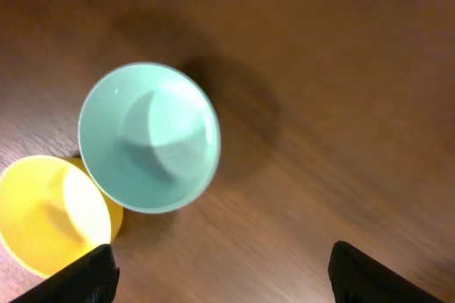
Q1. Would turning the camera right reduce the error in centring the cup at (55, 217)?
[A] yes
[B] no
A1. [B] no

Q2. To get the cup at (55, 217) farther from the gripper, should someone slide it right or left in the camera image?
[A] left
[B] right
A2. [A] left

